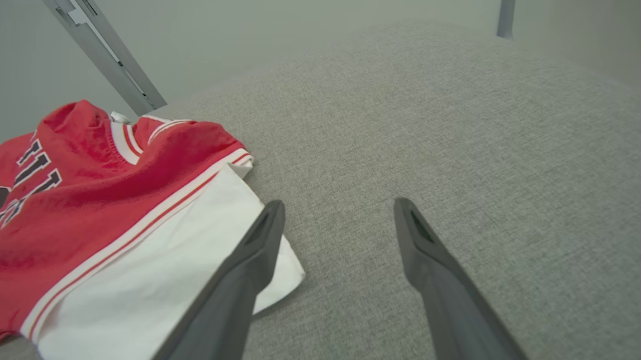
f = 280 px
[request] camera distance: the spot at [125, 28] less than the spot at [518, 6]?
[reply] yes
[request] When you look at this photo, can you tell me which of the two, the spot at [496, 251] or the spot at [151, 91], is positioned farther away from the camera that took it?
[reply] the spot at [151, 91]
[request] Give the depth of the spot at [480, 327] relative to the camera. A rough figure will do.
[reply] 59 millimetres
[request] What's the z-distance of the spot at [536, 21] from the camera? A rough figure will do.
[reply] 798 millimetres
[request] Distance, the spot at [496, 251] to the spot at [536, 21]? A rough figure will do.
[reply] 1020 millimetres
